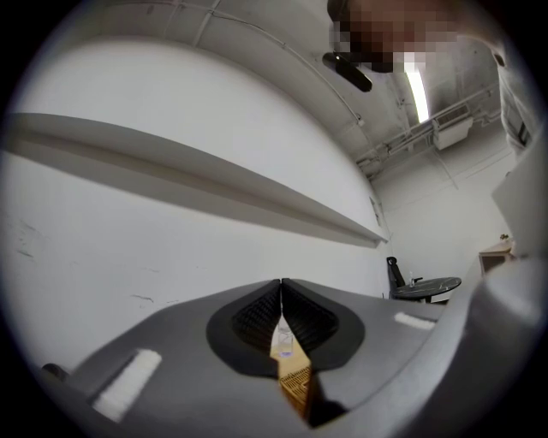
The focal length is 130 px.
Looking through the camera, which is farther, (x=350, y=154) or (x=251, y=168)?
(x=350, y=154)

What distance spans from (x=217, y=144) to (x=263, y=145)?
246mm

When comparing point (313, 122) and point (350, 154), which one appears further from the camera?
point (350, 154)

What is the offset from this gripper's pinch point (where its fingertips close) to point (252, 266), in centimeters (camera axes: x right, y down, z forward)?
(-11.6, 15.6, 43.2)

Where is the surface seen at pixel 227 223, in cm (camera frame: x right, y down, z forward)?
(-21.3, 2.0, 53.6)

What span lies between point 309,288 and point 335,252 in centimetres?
104.4

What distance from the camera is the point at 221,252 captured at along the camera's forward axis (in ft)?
1.580

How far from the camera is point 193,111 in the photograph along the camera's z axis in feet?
1.300

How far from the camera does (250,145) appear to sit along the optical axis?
536 mm

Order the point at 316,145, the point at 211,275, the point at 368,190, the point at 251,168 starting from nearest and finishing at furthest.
the point at 211,275 → the point at 251,168 → the point at 316,145 → the point at 368,190

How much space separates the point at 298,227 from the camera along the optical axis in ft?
2.658

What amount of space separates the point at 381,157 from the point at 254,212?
10.216 feet

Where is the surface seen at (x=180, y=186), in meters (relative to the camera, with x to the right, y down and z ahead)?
(-0.397, -0.133, 0.450)

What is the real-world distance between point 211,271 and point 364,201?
193.6cm

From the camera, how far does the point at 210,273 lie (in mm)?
429

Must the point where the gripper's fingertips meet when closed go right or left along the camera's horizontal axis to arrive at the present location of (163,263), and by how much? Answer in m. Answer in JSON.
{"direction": "left", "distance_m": 0.388}

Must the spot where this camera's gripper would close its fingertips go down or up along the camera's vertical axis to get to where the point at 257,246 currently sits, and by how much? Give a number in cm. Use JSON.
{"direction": "down", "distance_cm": 7.7}

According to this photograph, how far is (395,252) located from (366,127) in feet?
8.539

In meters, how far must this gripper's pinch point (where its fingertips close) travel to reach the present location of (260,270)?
0.491

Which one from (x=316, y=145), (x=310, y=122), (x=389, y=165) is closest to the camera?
(x=316, y=145)

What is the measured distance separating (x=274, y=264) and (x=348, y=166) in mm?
1816

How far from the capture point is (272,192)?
64.1 centimetres

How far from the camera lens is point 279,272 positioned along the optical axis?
24.27 inches

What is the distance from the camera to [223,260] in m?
0.478

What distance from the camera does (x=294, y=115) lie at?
3.563ft

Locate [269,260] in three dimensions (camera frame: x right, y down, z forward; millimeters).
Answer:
(-35, 201, 605)
